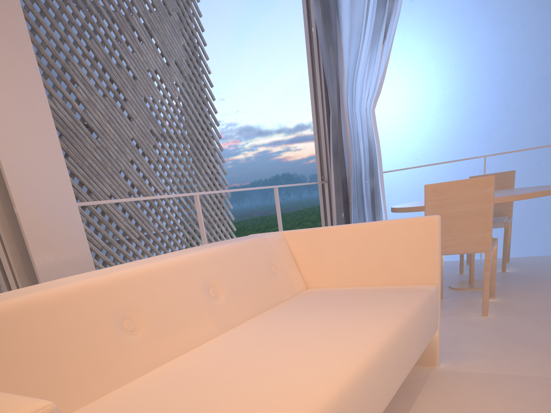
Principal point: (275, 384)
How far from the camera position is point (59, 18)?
2769 millimetres

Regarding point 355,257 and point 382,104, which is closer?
point 355,257

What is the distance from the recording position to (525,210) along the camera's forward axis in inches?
283

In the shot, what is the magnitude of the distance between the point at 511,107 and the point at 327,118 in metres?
6.26

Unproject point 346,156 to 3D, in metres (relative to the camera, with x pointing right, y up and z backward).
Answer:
(0.38, 1.21, -2.35)

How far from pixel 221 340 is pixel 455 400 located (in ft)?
1.61

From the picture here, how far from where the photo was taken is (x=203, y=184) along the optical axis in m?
4.28

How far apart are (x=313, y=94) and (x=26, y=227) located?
1912 millimetres

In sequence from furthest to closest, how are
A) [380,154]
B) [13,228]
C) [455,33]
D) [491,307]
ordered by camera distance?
1. [455,33]
2. [380,154]
3. [491,307]
4. [13,228]

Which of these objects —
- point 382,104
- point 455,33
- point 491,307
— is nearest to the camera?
point 491,307

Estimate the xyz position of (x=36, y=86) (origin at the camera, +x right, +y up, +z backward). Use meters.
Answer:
(-0.50, 0.62, -0.92)

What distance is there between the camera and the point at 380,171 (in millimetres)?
2282

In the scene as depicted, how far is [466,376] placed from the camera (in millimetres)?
1005

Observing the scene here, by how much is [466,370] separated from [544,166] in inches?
302

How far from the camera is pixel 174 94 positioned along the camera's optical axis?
3.80 metres

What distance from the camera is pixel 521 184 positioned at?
7.08 meters

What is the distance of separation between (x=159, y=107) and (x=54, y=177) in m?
3.28

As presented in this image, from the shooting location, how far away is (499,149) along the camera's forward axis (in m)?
7.04

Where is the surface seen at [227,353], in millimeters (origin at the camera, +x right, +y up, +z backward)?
(-75, 48, -688)

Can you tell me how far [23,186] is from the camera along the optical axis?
3.01ft

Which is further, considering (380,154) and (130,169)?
(130,169)

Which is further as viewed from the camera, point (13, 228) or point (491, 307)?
point (491, 307)

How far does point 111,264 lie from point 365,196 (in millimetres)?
1893
